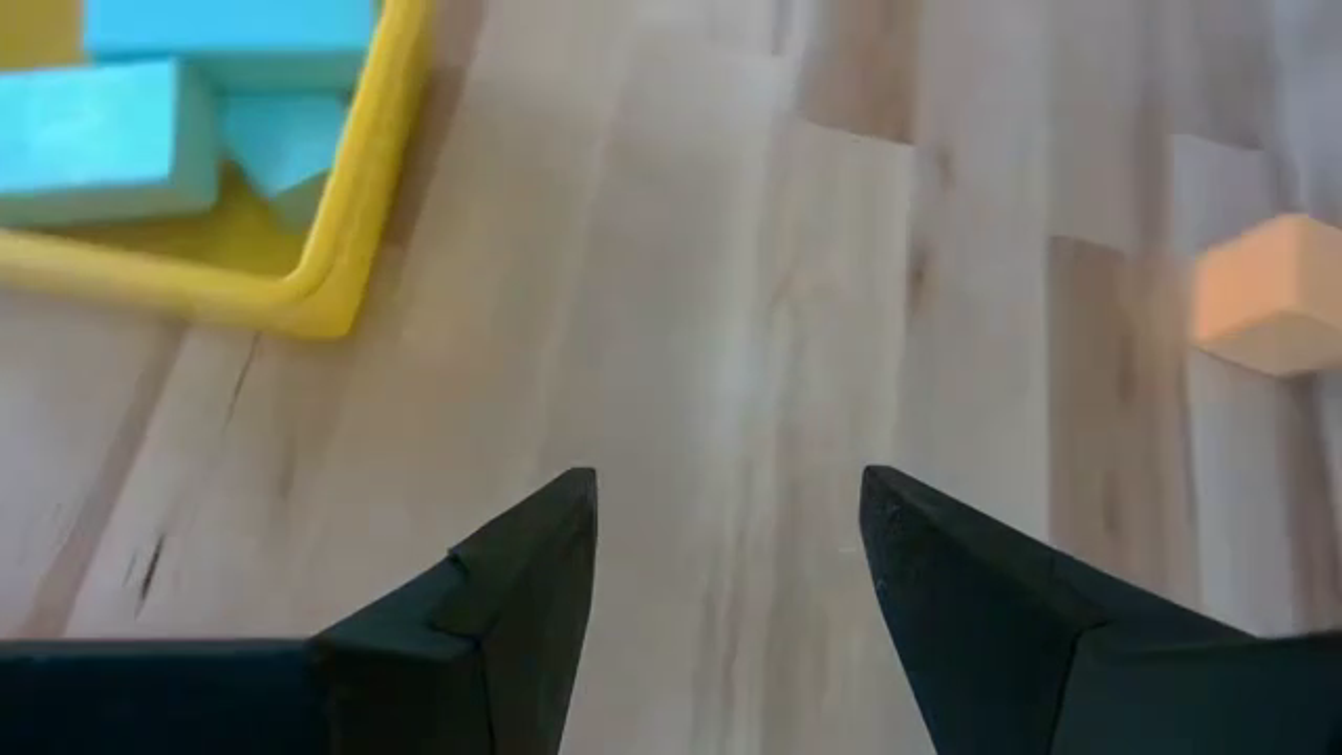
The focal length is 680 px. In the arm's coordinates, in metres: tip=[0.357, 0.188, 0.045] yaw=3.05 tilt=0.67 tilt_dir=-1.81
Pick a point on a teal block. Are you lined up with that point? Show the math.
Teal block: at (110, 133)
Spot straight below the gripper: (691, 537)
Offset right in the picture ≈ -0.129 m
Offset up in the picture ≈ 0.081 m
Picture right, in the arm's axes = (cos(yaw), sin(yaw)) = (cos(3.05), sin(3.05)) = (-0.996, 0.091)
Picture up, in the arm's axes = (-sin(yaw), cos(yaw)) = (-0.091, -0.996)
Move = offset right × picture right + offset up × picture up = -0.129 × (-0.996, 0.091) + 0.081 × (-0.091, -0.996) = (0.121, -0.092) m
Goal = tip + move = (0.357, 0.188) + (0.121, -0.092) = (0.478, 0.096) m
Distance to move = √(0.121² + (-0.092)²) = 0.152 m
Lined up (within 0.02 m)? 0.152 ≥ 0.02, so no
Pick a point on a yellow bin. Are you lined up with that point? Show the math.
Yellow bin: at (296, 292)
Spot straight below the gripper: (691, 537)
Offset right in the picture ≈ -0.073 m
Offset up in the picture ≈ 0.034 m
Picture right, in the arm's axes = (cos(yaw), sin(yaw)) = (cos(3.05), sin(3.05)) = (-0.996, 0.091)
Picture up, in the arm's axes = (-sin(yaw), cos(yaw)) = (-0.091, -0.996)
Move = offset right × picture right + offset up × picture up = -0.073 × (-0.996, 0.091) + 0.034 × (-0.091, -0.996) = (0.070, -0.041) m
Goal = tip + move = (0.357, 0.188) + (0.070, -0.041) = (0.427, 0.147) m
Distance to move = √(0.070² + (-0.041)²) = 0.081 m
Lined up (within 0.02 m)? 0.081 ≥ 0.02, so no
